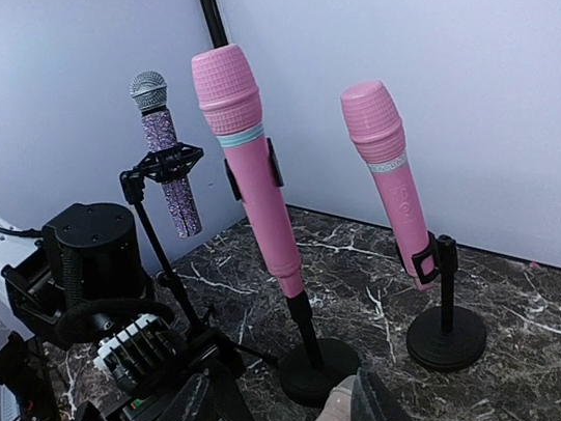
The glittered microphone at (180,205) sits 482 millimetres from the camera.
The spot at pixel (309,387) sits 406 millimetres from the camera.
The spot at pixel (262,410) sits 409 millimetres from the camera.
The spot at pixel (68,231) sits 203 millimetres from the camera.
